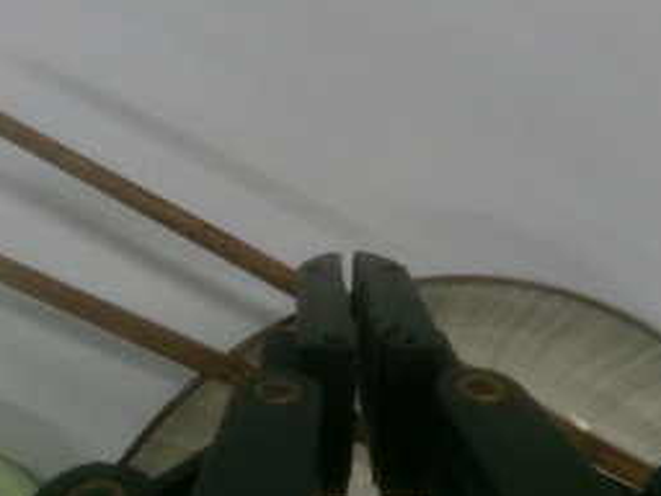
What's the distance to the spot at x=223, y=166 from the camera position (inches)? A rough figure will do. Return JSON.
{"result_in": 6}
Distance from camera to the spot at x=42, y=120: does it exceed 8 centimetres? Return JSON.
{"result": true}
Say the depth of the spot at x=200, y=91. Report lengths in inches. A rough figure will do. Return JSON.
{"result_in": 6}
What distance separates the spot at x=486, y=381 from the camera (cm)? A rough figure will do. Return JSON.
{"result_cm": 7}
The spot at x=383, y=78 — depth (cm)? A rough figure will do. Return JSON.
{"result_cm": 15}
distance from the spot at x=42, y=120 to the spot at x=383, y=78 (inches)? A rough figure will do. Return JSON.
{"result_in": 3}
